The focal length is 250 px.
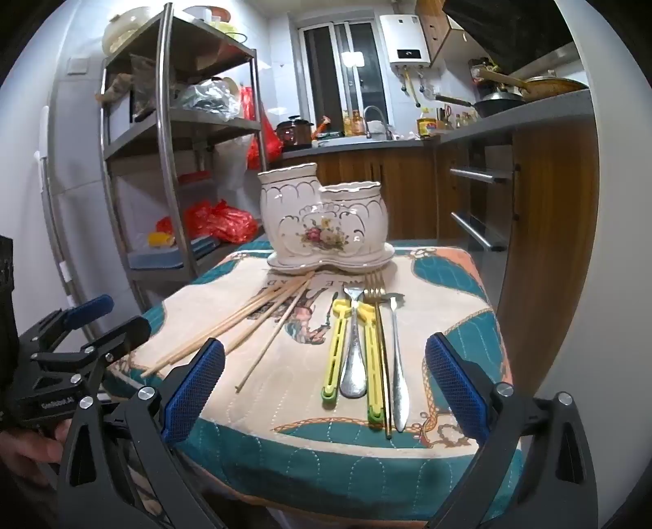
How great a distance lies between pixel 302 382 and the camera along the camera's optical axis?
17.6 centimetres

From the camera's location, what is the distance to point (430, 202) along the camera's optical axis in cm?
156.9

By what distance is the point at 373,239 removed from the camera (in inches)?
12.22

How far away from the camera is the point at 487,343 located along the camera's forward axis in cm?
17.8

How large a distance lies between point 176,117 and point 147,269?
450 mm

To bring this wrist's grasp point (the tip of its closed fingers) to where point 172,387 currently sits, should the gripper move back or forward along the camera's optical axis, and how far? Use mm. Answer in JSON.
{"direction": "back", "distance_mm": 60}

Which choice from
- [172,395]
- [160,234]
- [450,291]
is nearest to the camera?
[172,395]

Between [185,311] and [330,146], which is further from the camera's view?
[330,146]

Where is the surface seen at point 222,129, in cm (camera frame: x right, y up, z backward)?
(-37.8, 50.9, -75.3)

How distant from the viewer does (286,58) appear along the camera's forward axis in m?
1.649

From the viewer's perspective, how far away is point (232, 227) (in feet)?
2.541

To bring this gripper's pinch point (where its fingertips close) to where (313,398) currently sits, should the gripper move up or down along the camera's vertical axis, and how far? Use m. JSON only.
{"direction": "down", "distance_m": 0.055}

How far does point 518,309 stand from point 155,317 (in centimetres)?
78.7

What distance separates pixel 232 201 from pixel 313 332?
1.305 m

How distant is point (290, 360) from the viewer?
0.200 meters

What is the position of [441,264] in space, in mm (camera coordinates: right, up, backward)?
(163, 6, -331)

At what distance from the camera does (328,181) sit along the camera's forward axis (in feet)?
5.445

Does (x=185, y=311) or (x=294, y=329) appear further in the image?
(x=185, y=311)

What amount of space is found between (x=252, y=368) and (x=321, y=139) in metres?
2.268

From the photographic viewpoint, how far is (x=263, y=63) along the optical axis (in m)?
1.589

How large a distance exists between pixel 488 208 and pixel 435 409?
2.641 ft

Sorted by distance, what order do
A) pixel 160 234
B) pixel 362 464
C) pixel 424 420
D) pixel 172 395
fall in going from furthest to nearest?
pixel 160 234 → pixel 424 420 → pixel 362 464 → pixel 172 395

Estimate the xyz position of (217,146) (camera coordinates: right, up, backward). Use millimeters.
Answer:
(-511, 575, -1000)

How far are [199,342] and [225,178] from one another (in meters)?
1.095

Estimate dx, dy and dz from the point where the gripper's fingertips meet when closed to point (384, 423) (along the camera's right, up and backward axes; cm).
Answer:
(3.5, -6.1, -0.5)

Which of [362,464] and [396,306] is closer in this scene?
[362,464]

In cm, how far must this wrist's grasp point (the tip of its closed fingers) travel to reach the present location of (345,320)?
10.8
